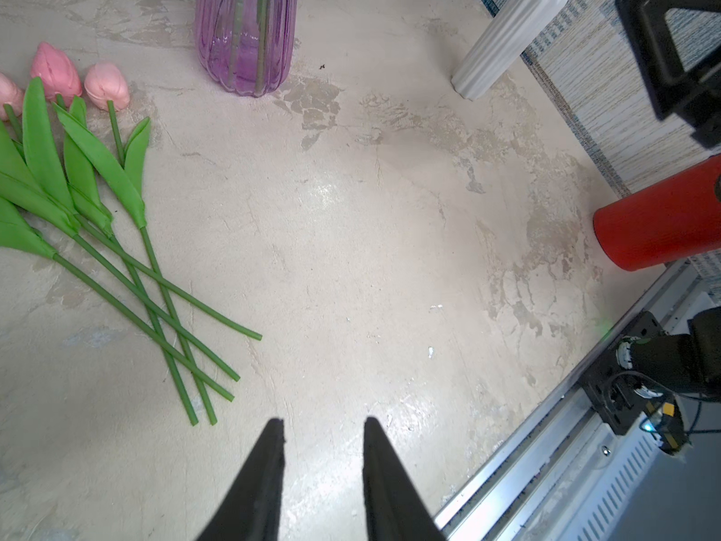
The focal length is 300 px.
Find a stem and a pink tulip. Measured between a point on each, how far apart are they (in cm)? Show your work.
Stem: pixel (59, 260), depth ≈ 23.8 cm
Pink tulip: pixel (53, 66), depth ≈ 25.9 cm
Offset across the image ≈ 15.8 cm
Depth offset = 25.9 - 23.8 = 2.1 cm
Distance = sqrt(offset across the image^2 + depth offset^2) = sqrt(15.8^2 + 2.1^2) = 15.9 cm
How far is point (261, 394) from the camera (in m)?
0.256
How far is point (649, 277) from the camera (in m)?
0.496
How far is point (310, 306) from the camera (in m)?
0.295
